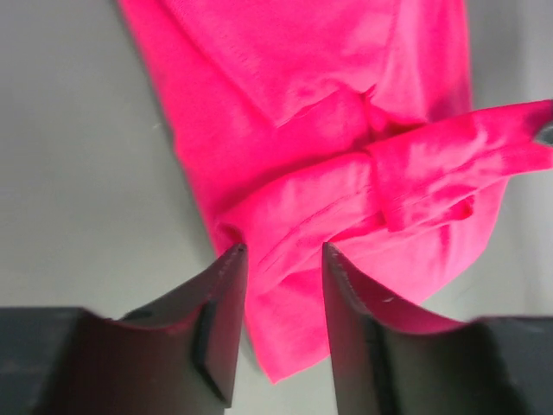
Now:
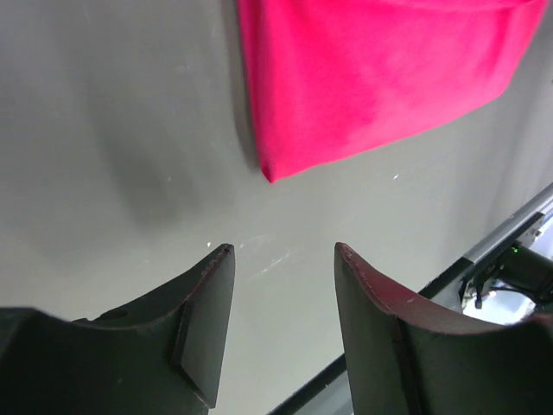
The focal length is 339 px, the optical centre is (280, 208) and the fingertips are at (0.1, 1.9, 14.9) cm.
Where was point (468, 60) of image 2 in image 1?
[415, 267]
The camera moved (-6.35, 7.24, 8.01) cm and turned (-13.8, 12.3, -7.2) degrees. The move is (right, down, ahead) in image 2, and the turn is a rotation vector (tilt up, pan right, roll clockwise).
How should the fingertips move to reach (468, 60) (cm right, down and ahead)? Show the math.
Same point in image 1: (415, 267)
Lens distortion: small
With the camera's turn undone = (415, 267) rotated by (13.8, -12.3, 7.2) degrees = (332, 195)
Shift in x = 332 - 468 = -136 px
Pixels from centre = 332 - 280 = 52 px
Depth = (focal length * move right - pixels from centre * move ahead) / shift = (339 * (-6.35) - 52 * 8.01) / (-136) = (-2152.65 - 416.52) / (-136) = -2569.17 / (-136) = 18.9 cm
Right of the camera ≈ 10.6 cm
Down from the camera ≈ -8.4 cm
From the fingertips = (right, down, depth) - fingertips = (10.6, -8.4, 18.9) - (0.1, 1.9, 14.9) = (10.5, -10.3, 4.0) cm
Is that point where the fingertips would close? no
